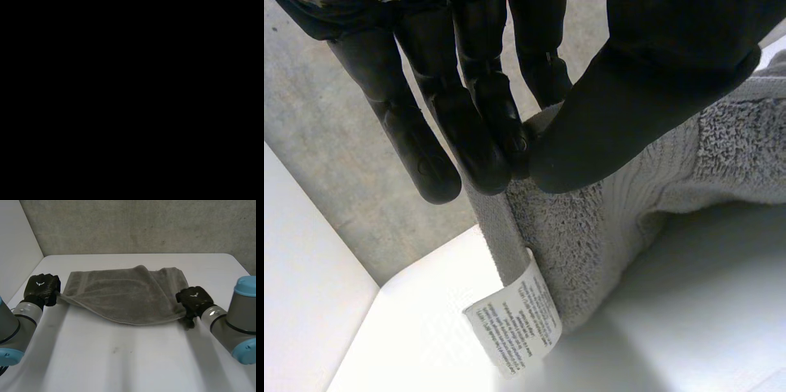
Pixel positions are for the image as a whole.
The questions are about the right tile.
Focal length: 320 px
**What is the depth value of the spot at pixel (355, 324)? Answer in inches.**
19.1 inches.

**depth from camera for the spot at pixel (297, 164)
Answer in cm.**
58.1 centimeters.

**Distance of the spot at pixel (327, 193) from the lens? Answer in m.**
0.599 meters.

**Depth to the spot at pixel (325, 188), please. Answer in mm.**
597 millimeters.

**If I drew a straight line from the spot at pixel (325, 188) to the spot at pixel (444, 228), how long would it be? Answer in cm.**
23.1 centimeters.

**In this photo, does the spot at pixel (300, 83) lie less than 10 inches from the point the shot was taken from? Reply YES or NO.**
NO.

